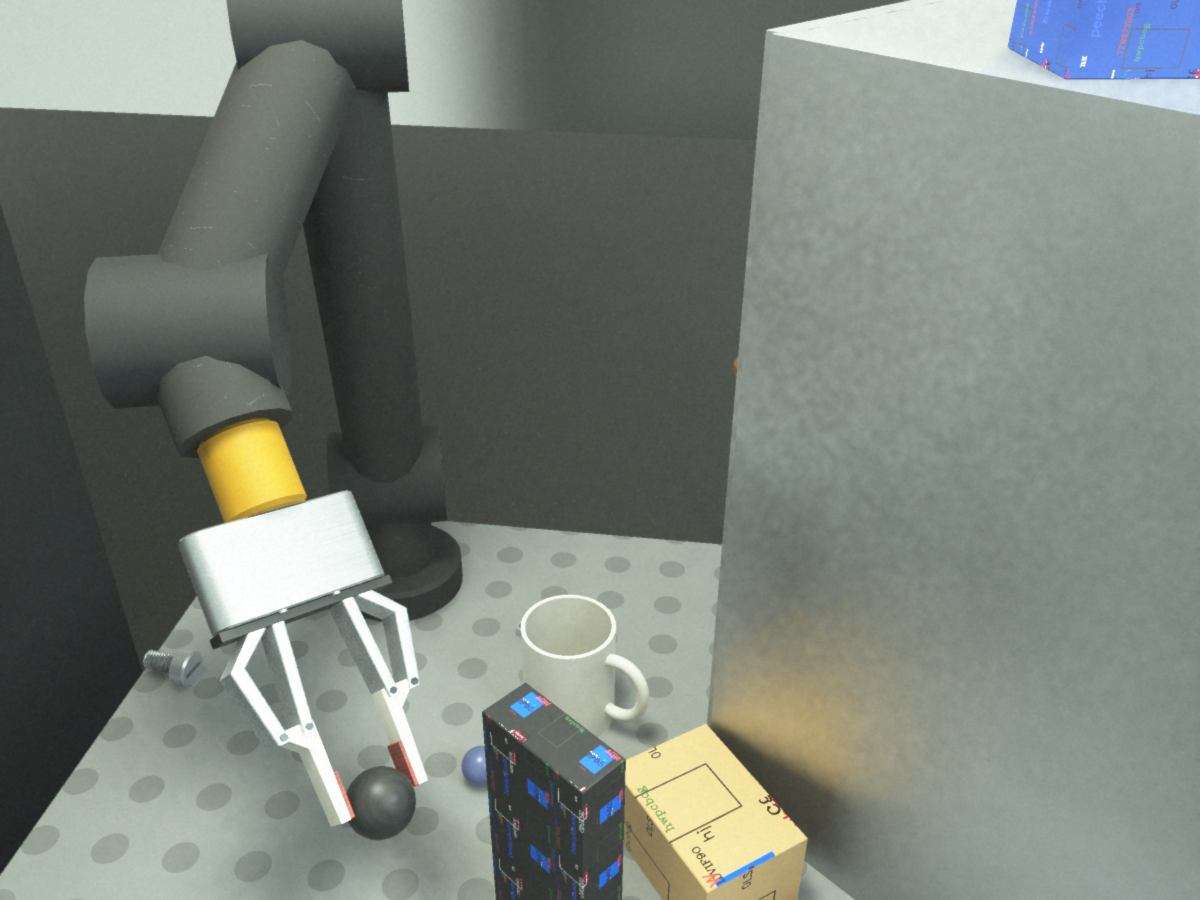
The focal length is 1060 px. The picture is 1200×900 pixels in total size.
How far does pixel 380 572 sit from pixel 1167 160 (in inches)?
18.07

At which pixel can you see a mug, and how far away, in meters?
[578,674], 0.818 meters

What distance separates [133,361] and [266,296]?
0.082 metres

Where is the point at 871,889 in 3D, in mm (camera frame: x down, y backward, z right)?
(300, -722, 185)

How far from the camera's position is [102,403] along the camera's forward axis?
285.0 centimetres

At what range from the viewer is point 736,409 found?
2.139ft

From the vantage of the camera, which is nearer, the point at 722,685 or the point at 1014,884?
the point at 1014,884

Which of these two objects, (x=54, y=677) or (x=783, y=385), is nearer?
(x=783, y=385)

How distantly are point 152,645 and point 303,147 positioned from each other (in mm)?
1683

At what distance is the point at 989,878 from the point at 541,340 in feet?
8.708

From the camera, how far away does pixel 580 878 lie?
2.063ft

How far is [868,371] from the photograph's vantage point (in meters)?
0.563

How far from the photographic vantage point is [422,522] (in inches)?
37.69

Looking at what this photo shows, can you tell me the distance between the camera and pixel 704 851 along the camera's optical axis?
69.4 cm

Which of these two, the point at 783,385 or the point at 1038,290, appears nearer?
the point at 1038,290

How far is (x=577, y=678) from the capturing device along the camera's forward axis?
0.819 m

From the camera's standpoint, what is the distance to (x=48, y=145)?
15.952 ft

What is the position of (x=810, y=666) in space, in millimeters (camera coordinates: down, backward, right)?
(140, -684, 136)
